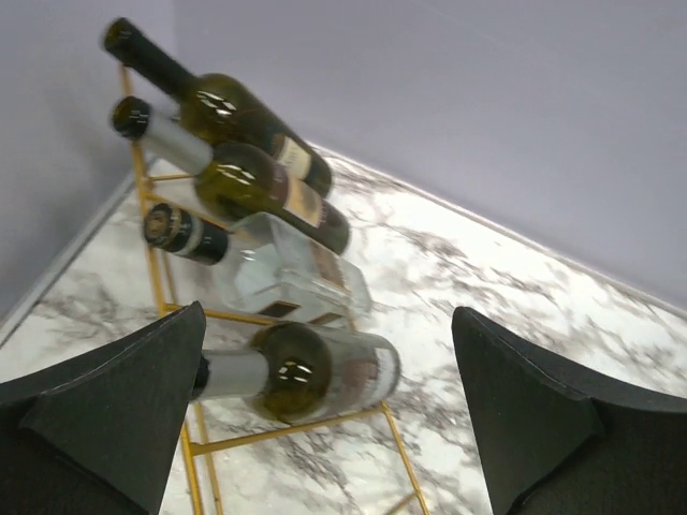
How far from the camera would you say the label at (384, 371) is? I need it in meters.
0.394
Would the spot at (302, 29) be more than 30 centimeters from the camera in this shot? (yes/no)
Yes
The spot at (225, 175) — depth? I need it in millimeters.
345
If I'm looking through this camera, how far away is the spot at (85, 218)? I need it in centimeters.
49.4
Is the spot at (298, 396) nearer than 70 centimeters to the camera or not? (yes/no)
Yes
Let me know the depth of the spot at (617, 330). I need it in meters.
0.622
